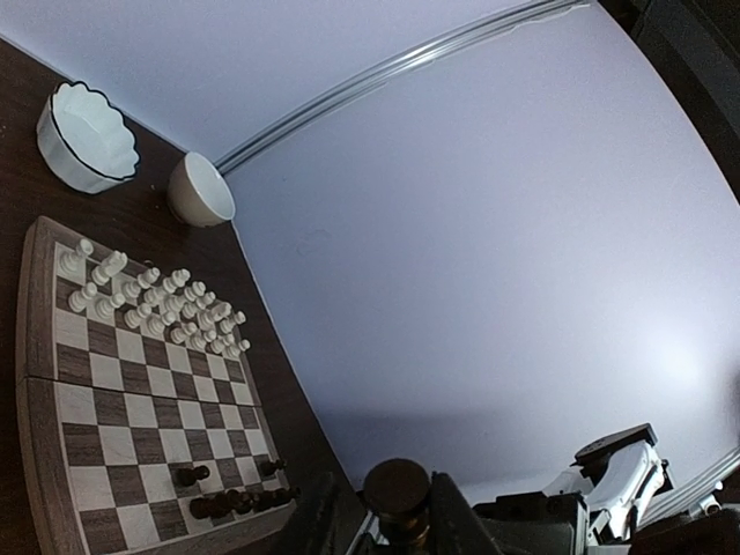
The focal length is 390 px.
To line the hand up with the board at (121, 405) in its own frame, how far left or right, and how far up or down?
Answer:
Left: 8 inches, then down: 4 inches
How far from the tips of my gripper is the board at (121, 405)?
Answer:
10 inches
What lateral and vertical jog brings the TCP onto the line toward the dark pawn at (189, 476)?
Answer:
Left: 6 inches, then down: 6 inches
